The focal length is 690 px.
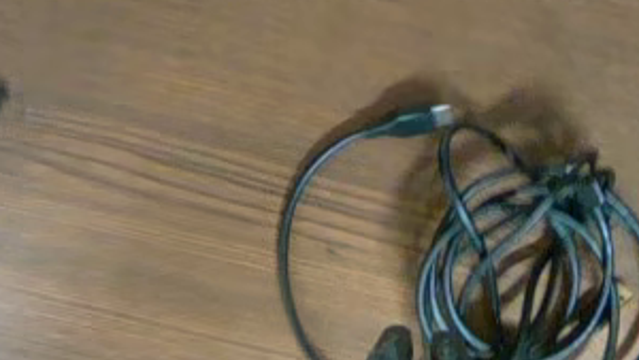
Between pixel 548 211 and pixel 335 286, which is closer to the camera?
pixel 548 211

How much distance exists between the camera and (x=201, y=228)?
0.424 meters

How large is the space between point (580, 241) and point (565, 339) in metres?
0.056

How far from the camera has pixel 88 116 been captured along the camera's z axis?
0.433m

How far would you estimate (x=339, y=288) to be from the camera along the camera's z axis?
41.4 cm

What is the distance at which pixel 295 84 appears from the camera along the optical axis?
1.381ft

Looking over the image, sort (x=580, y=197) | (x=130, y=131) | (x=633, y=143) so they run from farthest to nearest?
1. (x=130, y=131)
2. (x=633, y=143)
3. (x=580, y=197)

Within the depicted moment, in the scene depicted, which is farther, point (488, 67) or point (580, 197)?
point (488, 67)

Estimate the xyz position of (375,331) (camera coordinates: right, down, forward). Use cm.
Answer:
(3.4, 8.7, 41.1)

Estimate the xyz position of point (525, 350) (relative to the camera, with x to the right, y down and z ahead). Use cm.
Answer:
(11.6, 9.6, 38.6)

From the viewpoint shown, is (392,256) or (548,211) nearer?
(548,211)

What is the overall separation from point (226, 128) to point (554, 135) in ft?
0.647

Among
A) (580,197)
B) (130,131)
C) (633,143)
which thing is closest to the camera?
(580,197)

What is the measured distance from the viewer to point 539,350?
0.387 meters

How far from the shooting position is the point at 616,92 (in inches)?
15.78

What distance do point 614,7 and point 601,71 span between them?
0.042 m

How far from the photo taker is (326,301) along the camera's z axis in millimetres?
415

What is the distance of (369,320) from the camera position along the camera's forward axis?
1.351 feet

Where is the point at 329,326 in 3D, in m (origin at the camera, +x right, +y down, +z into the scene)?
(0.007, 0.084, 0.414)

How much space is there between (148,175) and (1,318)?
0.113 m

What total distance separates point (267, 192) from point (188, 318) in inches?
3.30

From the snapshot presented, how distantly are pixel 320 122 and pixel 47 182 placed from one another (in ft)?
0.532

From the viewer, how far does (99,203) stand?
1.411 ft
